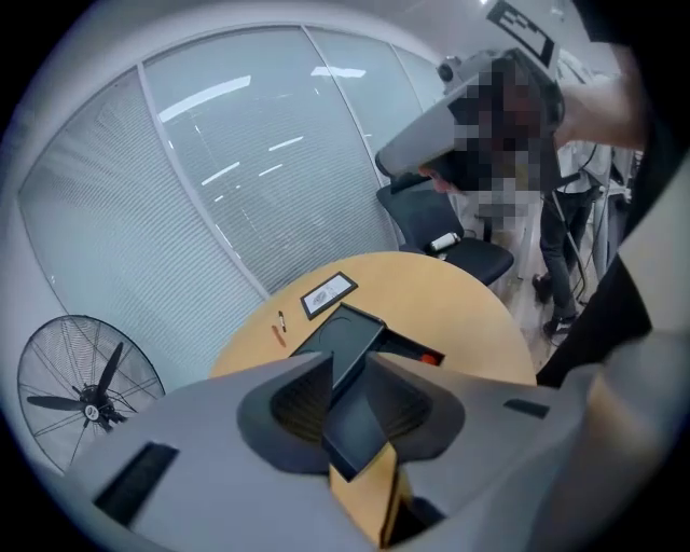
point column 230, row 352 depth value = 564mm
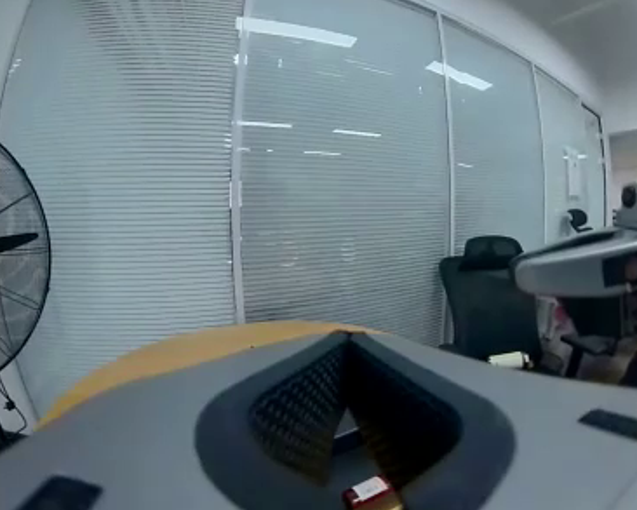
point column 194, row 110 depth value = 871mm
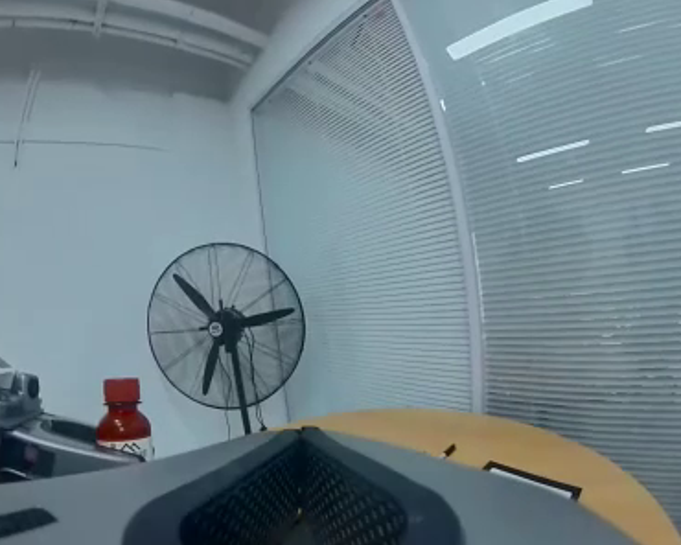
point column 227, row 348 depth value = 1212mm
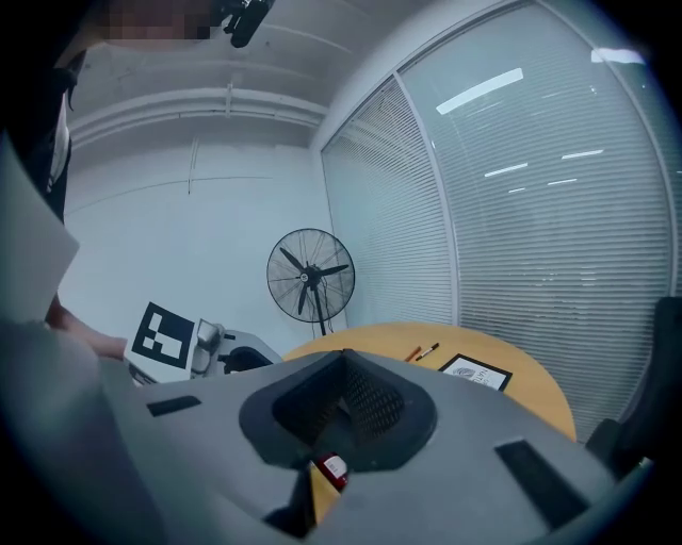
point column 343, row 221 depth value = 1432mm
